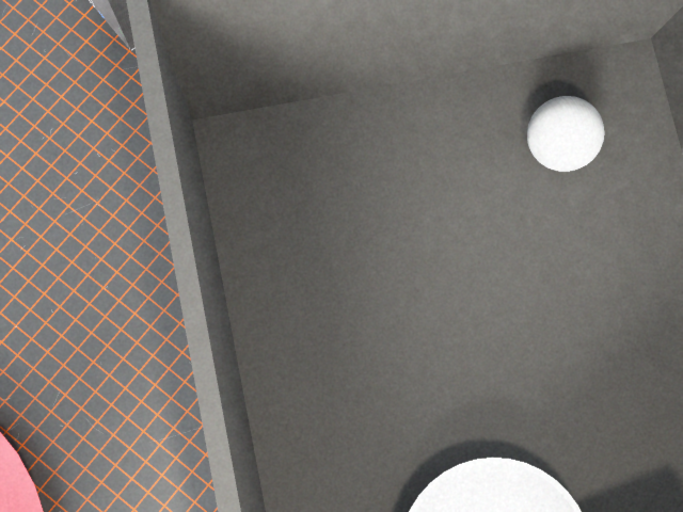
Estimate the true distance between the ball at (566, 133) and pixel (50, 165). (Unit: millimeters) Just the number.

293

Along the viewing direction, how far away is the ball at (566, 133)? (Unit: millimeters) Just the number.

472

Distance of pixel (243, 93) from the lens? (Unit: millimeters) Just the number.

477

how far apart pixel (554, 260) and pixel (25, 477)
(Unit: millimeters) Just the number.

315

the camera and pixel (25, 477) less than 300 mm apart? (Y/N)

N

